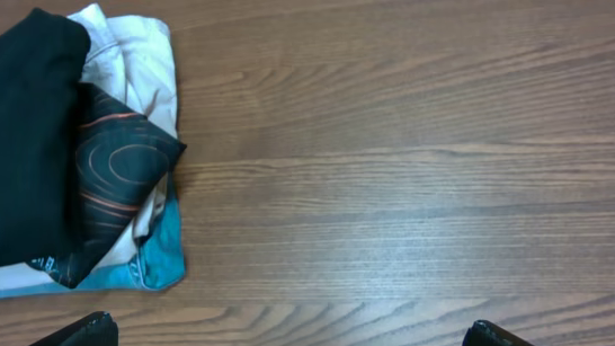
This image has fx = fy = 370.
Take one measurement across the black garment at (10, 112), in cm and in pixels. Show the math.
Physical size: about 19.1 cm
Endpoints: (10, 29), (10, 263)
Size in pixels = 263 - 29 = 234 px
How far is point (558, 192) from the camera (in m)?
0.368
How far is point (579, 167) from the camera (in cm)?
37.3
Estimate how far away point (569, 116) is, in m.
0.392
